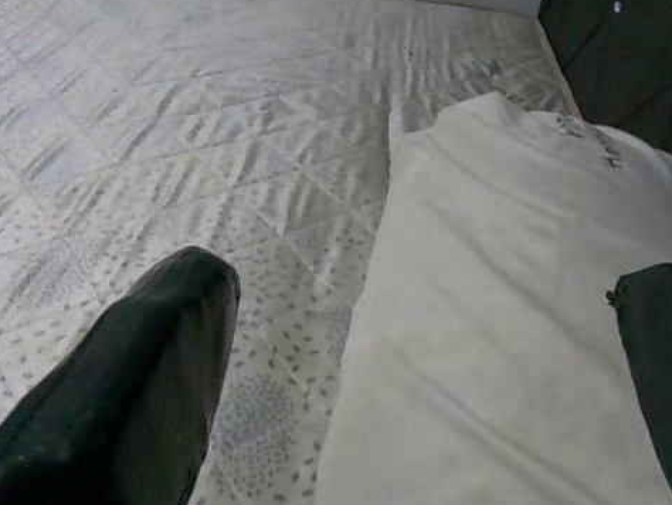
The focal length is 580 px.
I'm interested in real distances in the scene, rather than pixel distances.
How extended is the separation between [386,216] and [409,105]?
411 millimetres

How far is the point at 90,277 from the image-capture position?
57.3 cm

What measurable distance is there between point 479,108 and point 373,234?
18.6 cm

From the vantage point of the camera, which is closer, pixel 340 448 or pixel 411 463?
pixel 411 463

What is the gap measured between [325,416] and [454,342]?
16.5 centimetres

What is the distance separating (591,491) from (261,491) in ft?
0.786

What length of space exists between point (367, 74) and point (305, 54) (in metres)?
0.119

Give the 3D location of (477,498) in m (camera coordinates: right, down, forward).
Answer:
(0.075, 0.131, 0.301)

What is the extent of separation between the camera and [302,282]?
0.596 metres

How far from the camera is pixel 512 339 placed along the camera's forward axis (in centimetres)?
35.9

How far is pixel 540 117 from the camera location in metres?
0.614

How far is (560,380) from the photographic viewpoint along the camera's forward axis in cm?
33.4

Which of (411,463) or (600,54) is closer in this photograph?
(411,463)

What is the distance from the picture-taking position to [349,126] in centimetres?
83.0

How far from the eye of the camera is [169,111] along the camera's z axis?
2.668 feet

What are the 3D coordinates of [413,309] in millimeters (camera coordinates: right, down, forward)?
(55, 40, 403)

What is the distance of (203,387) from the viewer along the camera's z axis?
8.5 cm

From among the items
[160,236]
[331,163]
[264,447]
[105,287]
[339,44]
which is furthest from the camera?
[339,44]

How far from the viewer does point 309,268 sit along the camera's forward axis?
24.05 inches

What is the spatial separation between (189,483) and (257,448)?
1.293 ft

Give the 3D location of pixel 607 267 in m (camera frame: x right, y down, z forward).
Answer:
(0.195, 0.011, 0.399)

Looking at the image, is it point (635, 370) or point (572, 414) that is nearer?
point (635, 370)

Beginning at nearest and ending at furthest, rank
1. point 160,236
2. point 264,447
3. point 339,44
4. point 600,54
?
point 264,447 → point 160,236 → point 600,54 → point 339,44
